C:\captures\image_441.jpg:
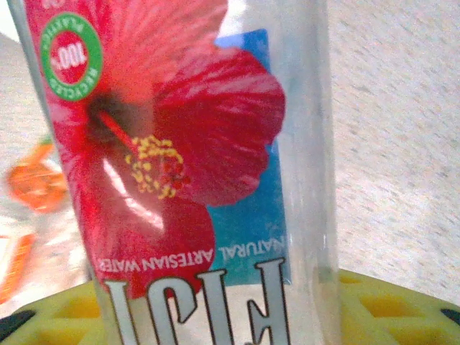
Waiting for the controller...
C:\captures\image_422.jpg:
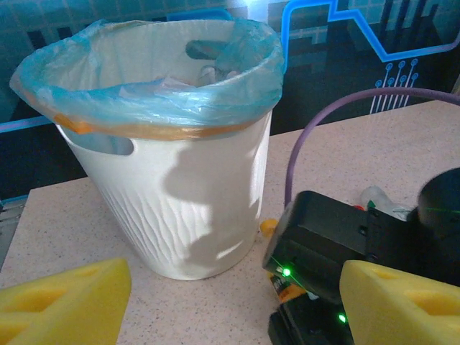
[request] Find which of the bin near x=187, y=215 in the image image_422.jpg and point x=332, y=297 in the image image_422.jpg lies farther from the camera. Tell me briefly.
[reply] The bin near x=187, y=215 in the image image_422.jpg is the farther one.
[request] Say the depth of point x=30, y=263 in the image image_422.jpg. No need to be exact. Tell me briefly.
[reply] Approximately 45cm.
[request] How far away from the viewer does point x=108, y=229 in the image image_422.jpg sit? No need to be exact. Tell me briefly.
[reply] 50cm from the camera.
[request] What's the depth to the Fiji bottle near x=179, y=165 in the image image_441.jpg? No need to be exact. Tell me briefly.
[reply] 4cm or so.
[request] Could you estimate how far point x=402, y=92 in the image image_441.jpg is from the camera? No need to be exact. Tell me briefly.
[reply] The camera is 26cm from point x=402, y=92 in the image image_441.jpg.
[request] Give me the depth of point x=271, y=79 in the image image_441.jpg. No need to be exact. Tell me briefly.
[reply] About 4cm from the camera.
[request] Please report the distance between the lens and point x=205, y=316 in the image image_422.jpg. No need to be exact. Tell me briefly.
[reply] Close to 37cm.
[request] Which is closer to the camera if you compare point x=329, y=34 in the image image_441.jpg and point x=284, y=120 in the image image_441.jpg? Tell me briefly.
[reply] Point x=284, y=120 in the image image_441.jpg, I think.
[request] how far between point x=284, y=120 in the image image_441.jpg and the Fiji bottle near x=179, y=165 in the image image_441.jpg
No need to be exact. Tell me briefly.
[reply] Roughly 2cm in a straight line.
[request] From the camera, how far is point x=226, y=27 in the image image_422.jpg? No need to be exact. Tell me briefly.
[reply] Approximately 38cm.
